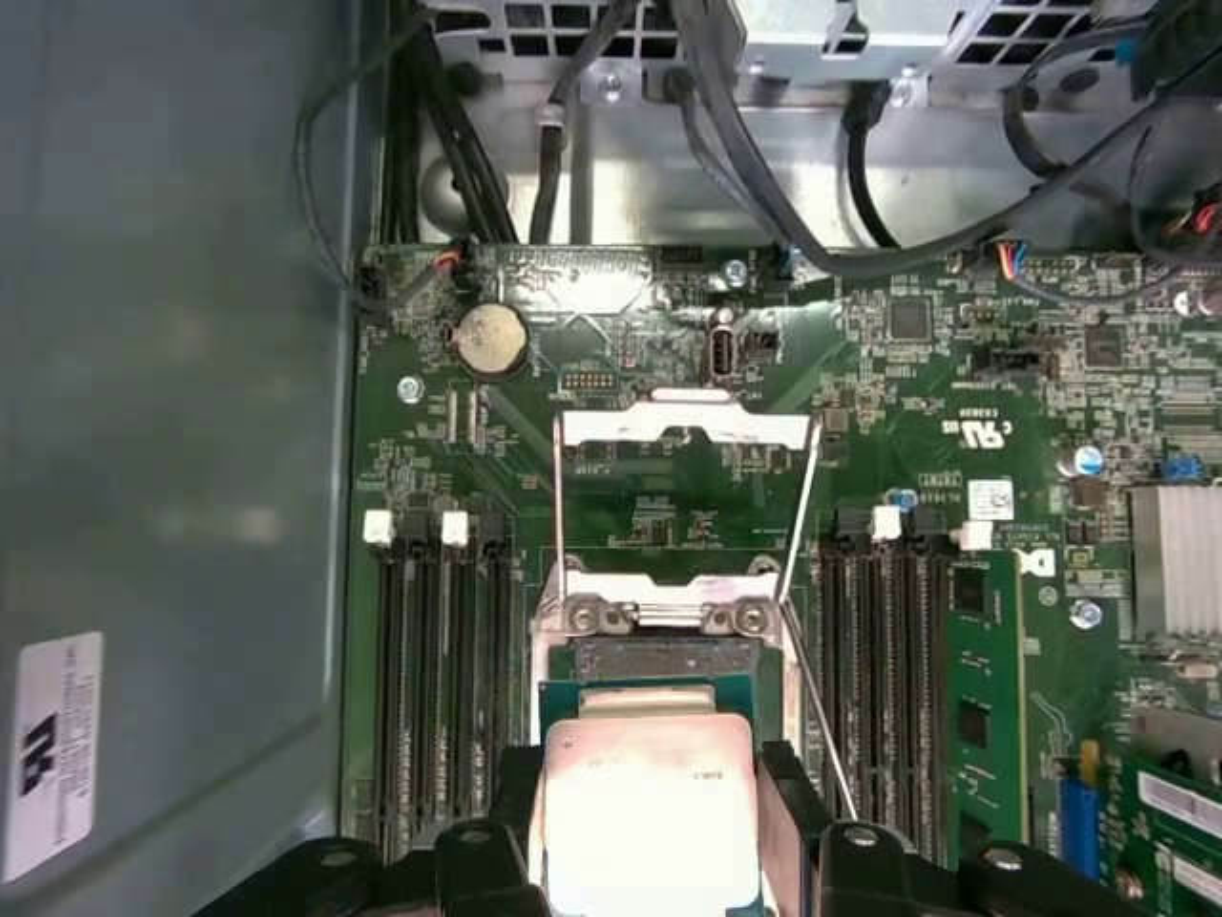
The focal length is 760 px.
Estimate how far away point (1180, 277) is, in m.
0.225
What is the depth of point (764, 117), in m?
0.245
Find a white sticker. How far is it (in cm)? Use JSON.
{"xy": [50, 757], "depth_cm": 10.3}
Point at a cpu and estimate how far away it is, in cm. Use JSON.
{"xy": [638, 801], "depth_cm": 14.8}
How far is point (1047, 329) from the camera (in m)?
0.223
